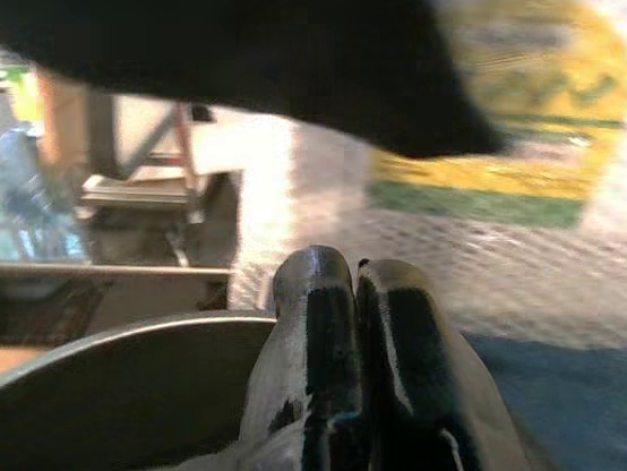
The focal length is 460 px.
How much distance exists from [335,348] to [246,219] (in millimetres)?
177

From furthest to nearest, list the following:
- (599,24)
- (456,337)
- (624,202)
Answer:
(624,202) → (599,24) → (456,337)

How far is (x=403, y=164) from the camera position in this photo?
0.602 feet

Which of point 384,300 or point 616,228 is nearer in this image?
point 384,300

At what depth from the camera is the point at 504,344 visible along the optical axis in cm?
24.4

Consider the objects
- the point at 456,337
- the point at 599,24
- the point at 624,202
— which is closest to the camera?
the point at 456,337

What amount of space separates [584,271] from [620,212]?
0.111 ft

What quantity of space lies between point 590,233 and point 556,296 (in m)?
0.04

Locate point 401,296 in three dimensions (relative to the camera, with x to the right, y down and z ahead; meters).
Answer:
(0.014, 0.010, 0.075)

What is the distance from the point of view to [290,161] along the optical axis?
19.4 cm

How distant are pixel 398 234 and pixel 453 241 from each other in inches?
0.98

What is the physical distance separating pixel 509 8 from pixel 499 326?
0.15 meters

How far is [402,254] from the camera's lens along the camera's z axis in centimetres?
21.8

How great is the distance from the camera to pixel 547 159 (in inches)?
7.07

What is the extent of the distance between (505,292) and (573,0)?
0.432 ft

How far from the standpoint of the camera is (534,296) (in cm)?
22.5

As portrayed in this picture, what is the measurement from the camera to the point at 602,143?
174mm

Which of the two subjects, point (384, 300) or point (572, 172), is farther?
point (572, 172)

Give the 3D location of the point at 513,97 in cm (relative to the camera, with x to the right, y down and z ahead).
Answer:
(7.3, -5.0, 16.5)

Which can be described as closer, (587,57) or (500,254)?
(587,57)

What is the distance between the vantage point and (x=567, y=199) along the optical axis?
0.19 metres

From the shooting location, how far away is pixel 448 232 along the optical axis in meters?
0.21

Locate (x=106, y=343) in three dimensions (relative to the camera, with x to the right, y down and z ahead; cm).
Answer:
(-9.6, 5.0, 21.3)
